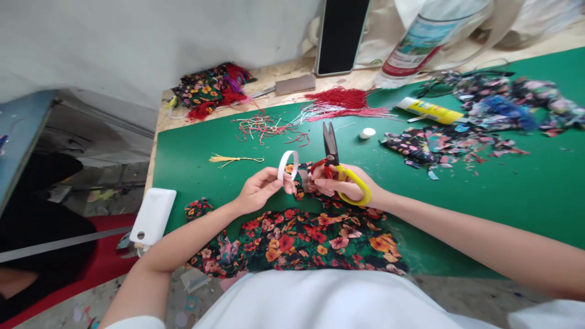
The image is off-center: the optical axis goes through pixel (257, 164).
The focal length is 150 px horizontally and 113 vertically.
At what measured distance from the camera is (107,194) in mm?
1509

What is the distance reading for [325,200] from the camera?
0.860 ft

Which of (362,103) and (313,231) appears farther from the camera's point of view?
(362,103)

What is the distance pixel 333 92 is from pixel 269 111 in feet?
0.48

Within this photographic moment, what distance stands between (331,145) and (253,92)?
32.3cm

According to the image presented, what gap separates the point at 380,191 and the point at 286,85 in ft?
1.18

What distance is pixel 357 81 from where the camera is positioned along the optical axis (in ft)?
1.07

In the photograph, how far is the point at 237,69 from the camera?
39.7 centimetres

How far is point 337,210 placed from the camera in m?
0.25

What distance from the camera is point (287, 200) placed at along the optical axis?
285mm

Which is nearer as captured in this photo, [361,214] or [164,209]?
[361,214]

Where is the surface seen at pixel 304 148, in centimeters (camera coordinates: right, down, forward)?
(10.1, -4.5, 31.5)

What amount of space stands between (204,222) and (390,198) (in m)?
0.30

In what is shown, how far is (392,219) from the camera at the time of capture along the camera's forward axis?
236 millimetres

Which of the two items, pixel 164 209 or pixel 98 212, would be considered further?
pixel 98 212

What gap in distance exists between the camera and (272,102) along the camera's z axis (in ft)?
1.20

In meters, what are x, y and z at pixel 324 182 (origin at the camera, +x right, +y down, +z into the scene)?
(0.096, 0.036, 0.210)

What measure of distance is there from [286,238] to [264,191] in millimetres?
128

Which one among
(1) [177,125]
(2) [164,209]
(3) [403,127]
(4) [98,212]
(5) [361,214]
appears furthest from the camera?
(4) [98,212]

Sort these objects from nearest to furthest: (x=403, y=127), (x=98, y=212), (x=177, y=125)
1. (x=403, y=127)
2. (x=177, y=125)
3. (x=98, y=212)

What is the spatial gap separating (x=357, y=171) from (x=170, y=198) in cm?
37.7

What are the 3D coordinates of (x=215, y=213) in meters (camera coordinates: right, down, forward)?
(-0.075, 0.118, 0.261)

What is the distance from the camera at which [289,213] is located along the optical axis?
10.54 inches
